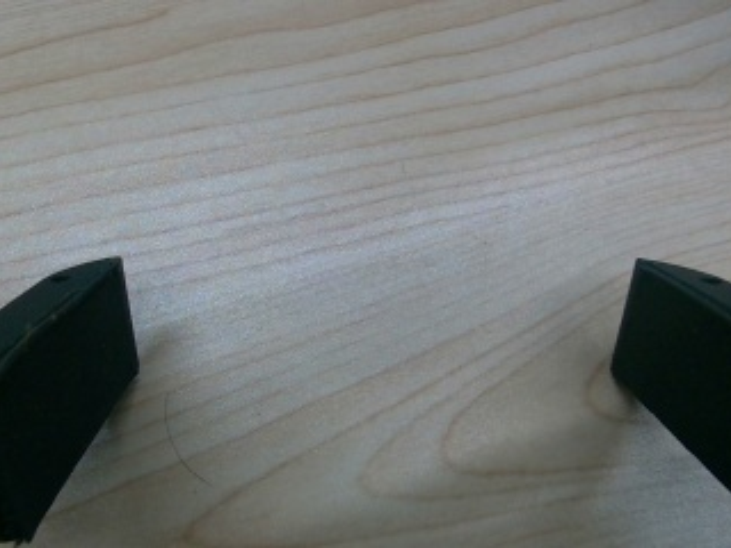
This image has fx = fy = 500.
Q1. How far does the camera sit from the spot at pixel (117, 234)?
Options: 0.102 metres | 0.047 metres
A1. 0.102 metres

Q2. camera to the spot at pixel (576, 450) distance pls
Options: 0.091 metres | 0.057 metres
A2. 0.091 metres

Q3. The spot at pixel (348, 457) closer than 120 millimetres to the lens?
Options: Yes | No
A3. Yes

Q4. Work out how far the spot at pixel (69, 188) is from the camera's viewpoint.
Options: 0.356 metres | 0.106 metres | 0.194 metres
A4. 0.106 metres

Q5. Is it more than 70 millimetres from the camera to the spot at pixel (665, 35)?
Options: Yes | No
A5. Yes

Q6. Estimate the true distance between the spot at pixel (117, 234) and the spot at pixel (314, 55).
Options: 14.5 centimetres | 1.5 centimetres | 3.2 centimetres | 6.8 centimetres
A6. 6.8 centimetres

